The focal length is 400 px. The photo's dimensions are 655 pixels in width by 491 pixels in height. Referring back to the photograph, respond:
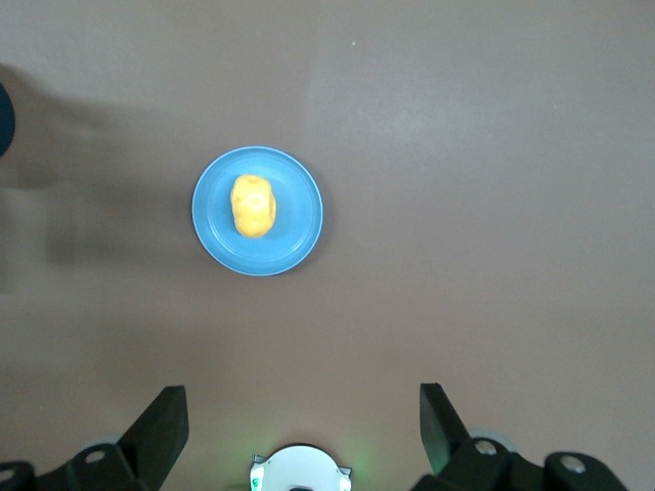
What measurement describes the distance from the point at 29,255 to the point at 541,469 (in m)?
0.757

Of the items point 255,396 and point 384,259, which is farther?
point 255,396

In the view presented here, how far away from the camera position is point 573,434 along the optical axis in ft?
2.340

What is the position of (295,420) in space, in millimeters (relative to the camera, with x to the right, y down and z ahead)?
(-62, 310, 703)

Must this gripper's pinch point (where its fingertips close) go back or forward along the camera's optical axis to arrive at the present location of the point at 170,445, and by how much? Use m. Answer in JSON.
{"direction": "back", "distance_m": 0.031}

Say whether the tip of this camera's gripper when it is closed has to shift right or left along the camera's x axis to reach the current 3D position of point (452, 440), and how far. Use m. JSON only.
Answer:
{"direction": "right", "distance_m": 0.046}

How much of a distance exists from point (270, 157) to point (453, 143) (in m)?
0.275

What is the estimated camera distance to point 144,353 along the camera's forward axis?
67.3cm

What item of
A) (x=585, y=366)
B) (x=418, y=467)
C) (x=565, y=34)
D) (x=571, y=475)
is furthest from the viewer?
(x=418, y=467)

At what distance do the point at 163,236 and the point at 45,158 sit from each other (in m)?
0.209

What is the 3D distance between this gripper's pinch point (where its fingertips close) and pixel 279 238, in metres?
0.467

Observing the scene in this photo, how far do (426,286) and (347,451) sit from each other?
0.341 meters

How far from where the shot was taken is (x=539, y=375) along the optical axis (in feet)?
2.249

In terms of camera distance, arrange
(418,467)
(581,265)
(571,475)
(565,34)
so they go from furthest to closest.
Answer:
(418,467)
(581,265)
(565,34)
(571,475)

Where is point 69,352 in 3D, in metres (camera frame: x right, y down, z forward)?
(-0.446, 0.180, 0.672)

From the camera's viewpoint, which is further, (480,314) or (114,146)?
(480,314)

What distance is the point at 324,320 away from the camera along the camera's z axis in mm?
659

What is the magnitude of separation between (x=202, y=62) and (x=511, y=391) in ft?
2.408

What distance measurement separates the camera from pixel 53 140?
591mm

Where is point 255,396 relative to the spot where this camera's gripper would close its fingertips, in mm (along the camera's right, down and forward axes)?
(-120, 202, 528)

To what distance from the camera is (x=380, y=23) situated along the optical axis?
556mm

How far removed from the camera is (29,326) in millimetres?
661

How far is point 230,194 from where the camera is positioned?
604 millimetres

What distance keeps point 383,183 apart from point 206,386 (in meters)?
0.458

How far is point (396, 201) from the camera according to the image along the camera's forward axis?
2.016 feet

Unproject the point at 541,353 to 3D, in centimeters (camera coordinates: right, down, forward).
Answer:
(36.5, 18.3, 67.6)
